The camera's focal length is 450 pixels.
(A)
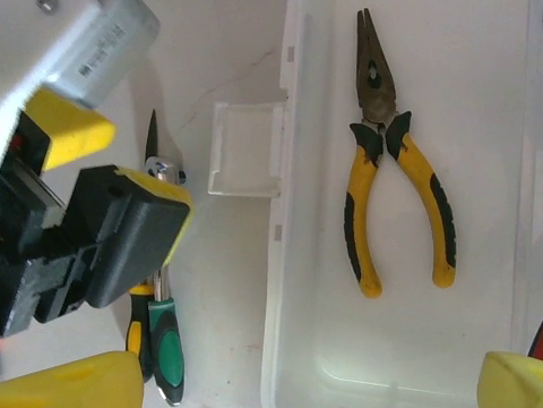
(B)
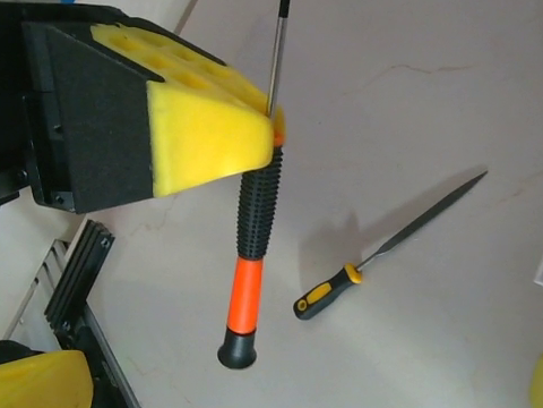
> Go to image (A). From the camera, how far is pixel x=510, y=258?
22.5 cm
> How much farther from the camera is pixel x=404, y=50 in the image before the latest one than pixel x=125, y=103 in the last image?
11.9 cm
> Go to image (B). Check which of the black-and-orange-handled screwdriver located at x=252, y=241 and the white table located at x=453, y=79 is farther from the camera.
the white table
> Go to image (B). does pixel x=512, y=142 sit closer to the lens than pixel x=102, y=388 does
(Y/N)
Y
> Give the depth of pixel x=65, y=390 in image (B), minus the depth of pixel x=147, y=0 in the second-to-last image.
-22.0 cm
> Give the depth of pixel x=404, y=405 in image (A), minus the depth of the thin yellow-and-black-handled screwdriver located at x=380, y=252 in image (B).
-9.0 cm
